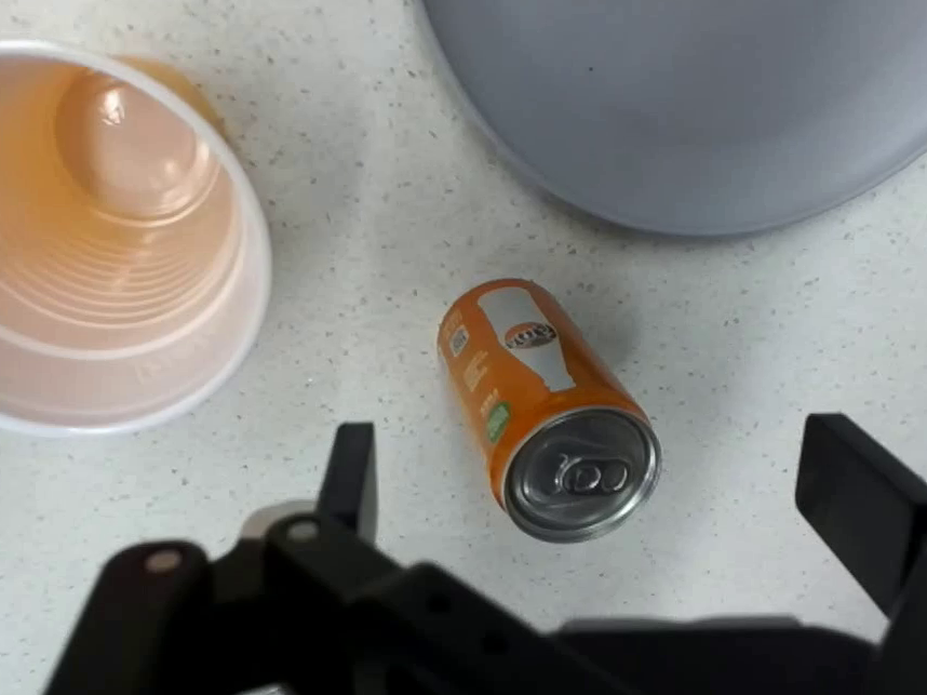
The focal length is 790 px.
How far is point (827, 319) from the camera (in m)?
0.375
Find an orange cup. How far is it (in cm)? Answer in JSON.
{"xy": [44, 251], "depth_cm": 24.1}
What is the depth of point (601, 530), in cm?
26.6
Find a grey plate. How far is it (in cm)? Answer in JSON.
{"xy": [747, 99], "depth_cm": 31.1}
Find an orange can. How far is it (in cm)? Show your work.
Position in the image: (541, 402)
Edges: (483, 455), (600, 363)
Apparent size = sqrt((600 - 483)^2 + (455 - 363)^2) = 149 px
Physical size: about 5.0 cm
Distance = focal length * physical size / apparent size = 790 * 5.0 / 149 = 26.5 cm
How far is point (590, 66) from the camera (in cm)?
29.4
